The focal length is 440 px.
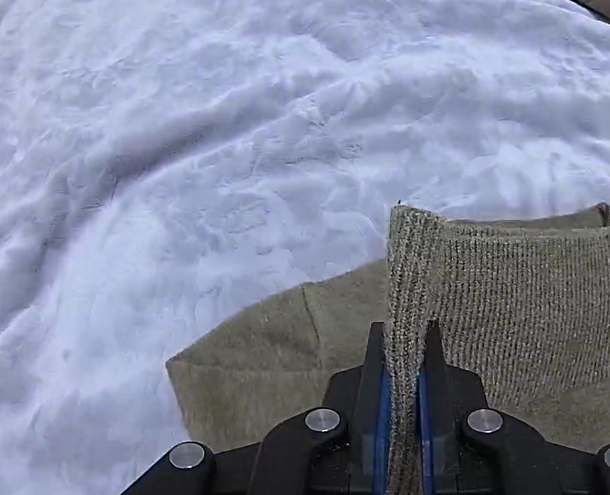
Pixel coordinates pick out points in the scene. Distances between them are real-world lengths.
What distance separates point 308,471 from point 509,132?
0.353 m

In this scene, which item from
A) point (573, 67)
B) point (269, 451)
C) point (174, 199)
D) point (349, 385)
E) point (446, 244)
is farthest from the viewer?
point (573, 67)

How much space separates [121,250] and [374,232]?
18.7 cm

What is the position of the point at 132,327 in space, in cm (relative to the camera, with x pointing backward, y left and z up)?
(-27.6, 11.8, -5.3)

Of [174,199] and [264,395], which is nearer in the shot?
[264,395]

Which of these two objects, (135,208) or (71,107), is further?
(71,107)

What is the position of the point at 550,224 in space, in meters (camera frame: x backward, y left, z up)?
(-0.287, -0.179, 0.016)

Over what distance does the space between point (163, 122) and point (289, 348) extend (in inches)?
8.45

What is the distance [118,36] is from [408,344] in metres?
0.492

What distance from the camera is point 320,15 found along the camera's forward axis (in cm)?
42.3

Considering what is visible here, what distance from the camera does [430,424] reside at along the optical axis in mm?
79

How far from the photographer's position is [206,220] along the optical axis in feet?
1.009

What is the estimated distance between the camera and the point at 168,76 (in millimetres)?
393

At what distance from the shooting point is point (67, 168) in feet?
1.112

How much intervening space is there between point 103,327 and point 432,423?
10.28 inches

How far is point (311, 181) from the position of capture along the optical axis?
314mm

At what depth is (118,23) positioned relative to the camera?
45.5 cm

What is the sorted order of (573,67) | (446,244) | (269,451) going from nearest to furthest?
1. (269,451)
2. (446,244)
3. (573,67)

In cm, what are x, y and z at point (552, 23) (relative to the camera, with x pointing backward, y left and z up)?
(-40.3, -27.7, 26.4)

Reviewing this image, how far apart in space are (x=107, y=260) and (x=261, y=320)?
13.7 cm

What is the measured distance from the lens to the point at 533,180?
312 millimetres

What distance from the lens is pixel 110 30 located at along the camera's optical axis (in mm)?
449
